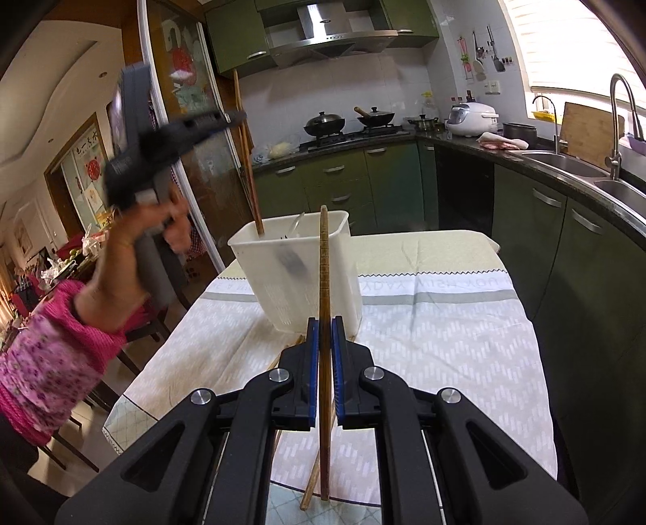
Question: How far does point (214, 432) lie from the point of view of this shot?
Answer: 2.4 inches

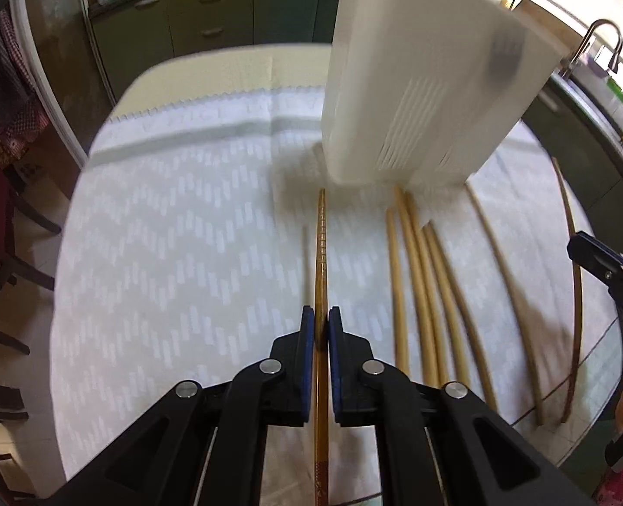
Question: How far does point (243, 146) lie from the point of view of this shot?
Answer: 8.0 inches

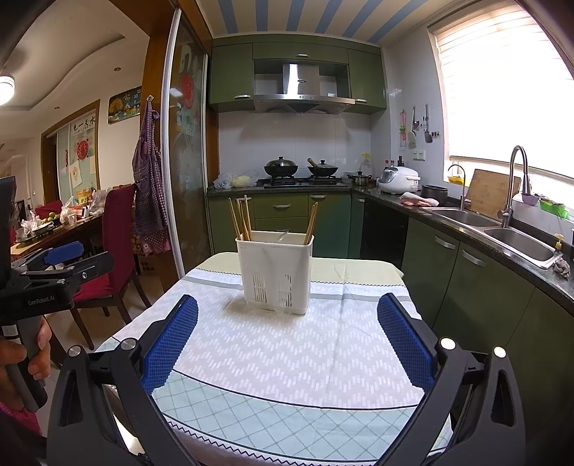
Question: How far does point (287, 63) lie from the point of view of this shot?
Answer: 67.0 inches

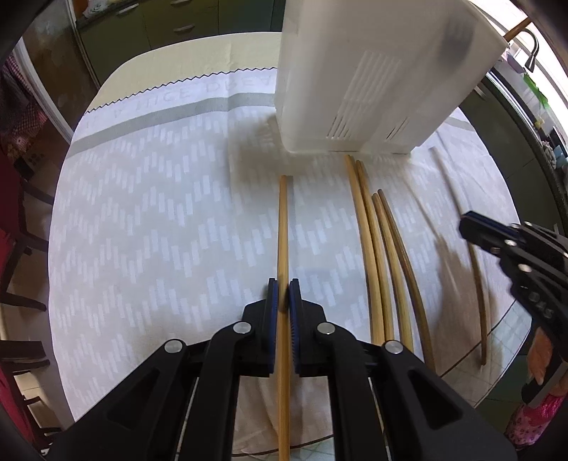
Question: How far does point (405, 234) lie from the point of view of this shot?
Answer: 6.0 inches

